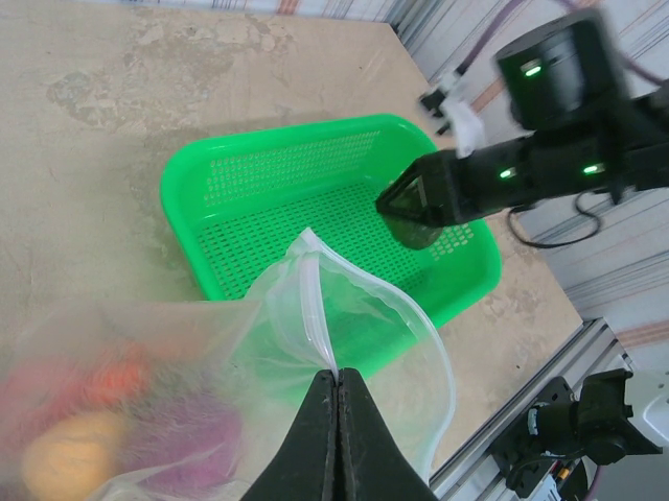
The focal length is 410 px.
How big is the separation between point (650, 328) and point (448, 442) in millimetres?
476

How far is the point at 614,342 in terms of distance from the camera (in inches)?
28.94

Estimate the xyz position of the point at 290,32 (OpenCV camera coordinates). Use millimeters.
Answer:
(-68, -362, 681)

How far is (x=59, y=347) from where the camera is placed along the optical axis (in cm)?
33.1

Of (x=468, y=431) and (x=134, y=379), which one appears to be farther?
(x=468, y=431)

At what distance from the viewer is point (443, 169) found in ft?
1.15

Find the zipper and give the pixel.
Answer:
(314, 296)

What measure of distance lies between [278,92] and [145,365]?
0.43 metres

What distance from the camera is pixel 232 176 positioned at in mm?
433

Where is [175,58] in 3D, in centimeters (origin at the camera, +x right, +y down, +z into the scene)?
(-20.7, -25.2, 53.9)

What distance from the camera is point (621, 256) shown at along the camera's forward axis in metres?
0.70

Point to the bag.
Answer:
[361,313]

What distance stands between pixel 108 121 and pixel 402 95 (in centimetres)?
51.2

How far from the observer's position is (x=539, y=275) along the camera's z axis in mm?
719

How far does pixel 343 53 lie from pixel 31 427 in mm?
689

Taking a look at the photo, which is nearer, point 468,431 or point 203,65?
point 468,431

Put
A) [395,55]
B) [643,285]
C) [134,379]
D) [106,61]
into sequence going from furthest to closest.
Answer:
[395,55] → [643,285] → [106,61] → [134,379]

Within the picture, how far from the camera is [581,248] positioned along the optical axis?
0.75m

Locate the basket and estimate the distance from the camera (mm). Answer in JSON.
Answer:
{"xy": [188, 193], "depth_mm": 392}

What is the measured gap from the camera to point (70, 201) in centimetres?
39.8
